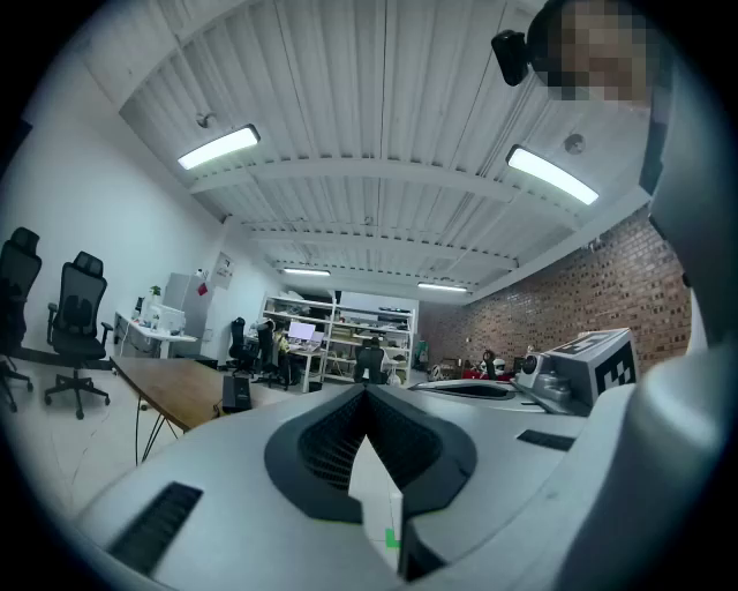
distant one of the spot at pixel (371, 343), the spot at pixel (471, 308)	The spot at pixel (471, 308)
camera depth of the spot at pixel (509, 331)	2.77 metres
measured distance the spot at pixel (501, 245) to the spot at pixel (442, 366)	3.54 metres
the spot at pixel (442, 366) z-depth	4.53 metres
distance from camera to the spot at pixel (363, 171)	1.57 metres
